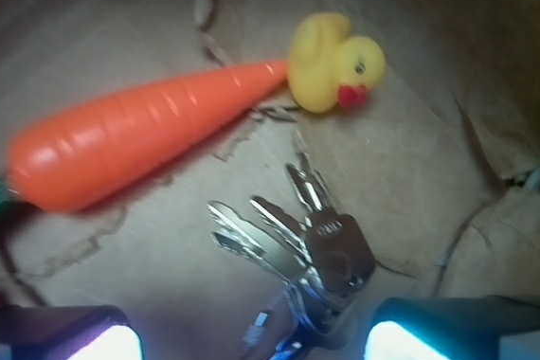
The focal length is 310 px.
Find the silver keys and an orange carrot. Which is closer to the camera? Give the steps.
Silver keys: at (302, 269), depth ≈ 11.1 cm
Orange carrot: at (136, 133), depth ≈ 9.0 cm
Depths: 9.0 < 11.1
Closer to the camera: orange carrot
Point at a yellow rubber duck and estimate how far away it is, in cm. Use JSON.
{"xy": [333, 63], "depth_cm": 9.5}
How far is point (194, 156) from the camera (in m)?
0.112
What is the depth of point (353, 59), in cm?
9.3
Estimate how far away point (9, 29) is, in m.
0.105
